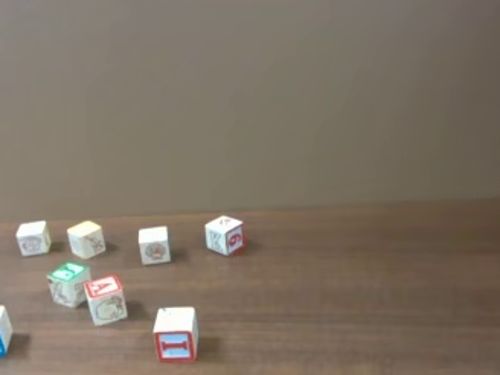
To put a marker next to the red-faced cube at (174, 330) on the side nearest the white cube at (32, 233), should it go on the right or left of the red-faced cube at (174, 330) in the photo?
Left.

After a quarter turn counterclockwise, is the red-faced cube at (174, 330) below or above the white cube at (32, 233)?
Above.

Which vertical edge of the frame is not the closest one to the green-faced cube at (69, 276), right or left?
Right.

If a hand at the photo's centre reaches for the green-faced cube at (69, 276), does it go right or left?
Left.

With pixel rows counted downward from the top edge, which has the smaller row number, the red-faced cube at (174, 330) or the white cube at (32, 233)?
The white cube.

